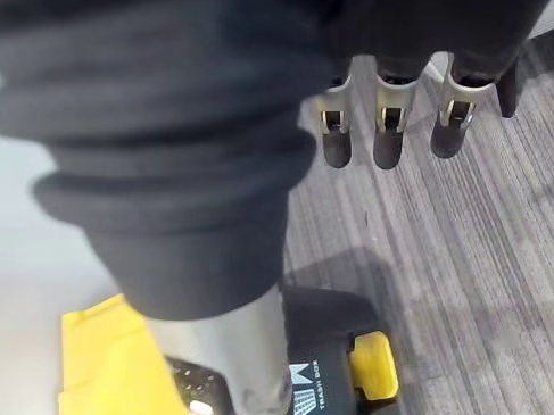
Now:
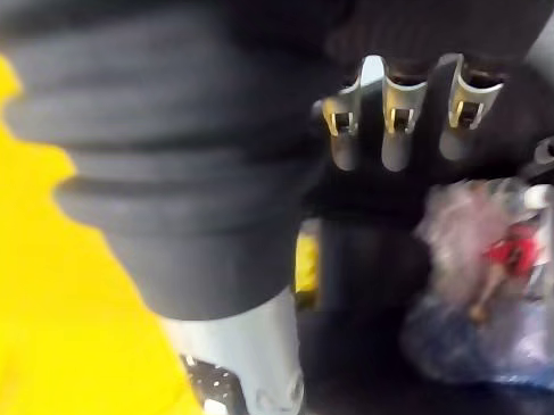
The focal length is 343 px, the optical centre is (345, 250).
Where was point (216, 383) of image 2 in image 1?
on the gripper
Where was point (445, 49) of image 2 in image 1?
on the gripper
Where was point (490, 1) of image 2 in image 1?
on the gripper
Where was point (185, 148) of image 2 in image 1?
on the gripper
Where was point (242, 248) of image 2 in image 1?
on the gripper
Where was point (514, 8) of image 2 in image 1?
on the gripper
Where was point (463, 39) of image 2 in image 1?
on the gripper
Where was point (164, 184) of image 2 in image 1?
on the gripper
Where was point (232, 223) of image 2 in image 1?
on the gripper
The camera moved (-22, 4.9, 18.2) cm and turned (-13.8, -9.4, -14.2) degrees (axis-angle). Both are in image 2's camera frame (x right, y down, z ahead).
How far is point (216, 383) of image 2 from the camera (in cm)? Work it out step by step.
In image 1: it moves with the camera, so can't triangulate
Depth by eye ≈ 6.4 cm
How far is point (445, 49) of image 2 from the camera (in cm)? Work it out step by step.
In image 1: it moves with the camera, so can't triangulate
Depth by eye ≈ 7.1 cm
